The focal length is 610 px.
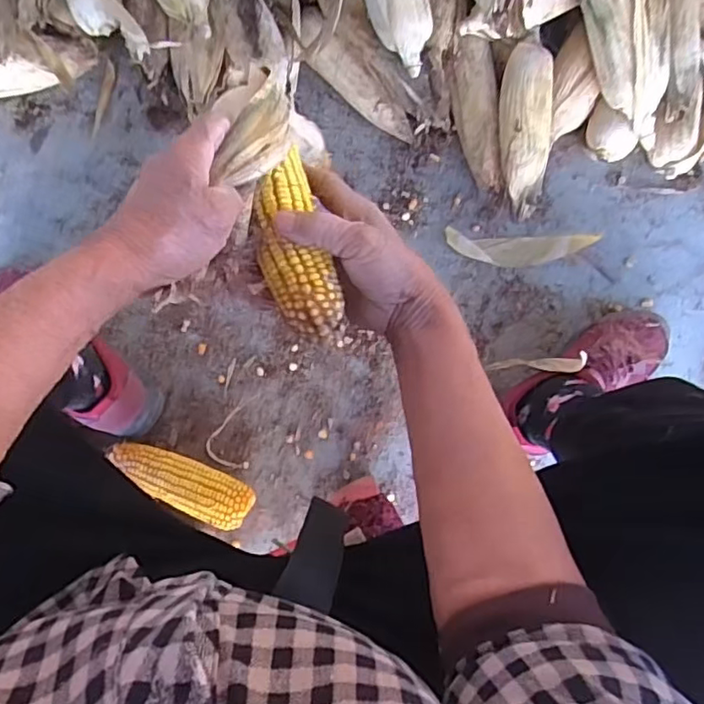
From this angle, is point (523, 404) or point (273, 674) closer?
point (273, 674)

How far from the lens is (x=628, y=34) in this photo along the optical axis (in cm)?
63.0

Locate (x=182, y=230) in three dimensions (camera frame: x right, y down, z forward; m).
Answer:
(-0.095, -0.068, 0.344)

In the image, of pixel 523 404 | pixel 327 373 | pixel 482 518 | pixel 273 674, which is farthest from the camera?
pixel 327 373

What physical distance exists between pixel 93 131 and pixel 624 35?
0.625 meters

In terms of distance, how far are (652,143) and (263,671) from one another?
70.4 centimetres

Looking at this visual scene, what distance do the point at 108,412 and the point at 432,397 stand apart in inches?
16.43

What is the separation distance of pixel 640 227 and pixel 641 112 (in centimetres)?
13.7

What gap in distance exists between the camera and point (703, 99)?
27.73 inches

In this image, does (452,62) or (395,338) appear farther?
(452,62)

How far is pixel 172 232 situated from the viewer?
34.1 cm

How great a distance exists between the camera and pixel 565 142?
76.3 centimetres

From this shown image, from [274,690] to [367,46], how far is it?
667 millimetres

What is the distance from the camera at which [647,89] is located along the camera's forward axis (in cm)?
65.8

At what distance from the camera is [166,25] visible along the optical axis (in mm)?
736

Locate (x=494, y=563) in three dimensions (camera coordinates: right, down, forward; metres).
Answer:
(0.074, 0.110, 0.319)

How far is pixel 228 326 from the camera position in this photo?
0.750 metres

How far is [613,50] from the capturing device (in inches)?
25.43

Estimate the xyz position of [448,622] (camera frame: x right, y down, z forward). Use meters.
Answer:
(0.052, 0.144, 0.328)

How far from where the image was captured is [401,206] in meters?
0.757

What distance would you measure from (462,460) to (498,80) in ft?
1.793

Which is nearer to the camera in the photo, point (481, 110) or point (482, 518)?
point (482, 518)

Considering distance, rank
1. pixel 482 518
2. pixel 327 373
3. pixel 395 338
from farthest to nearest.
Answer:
pixel 327 373 → pixel 395 338 → pixel 482 518
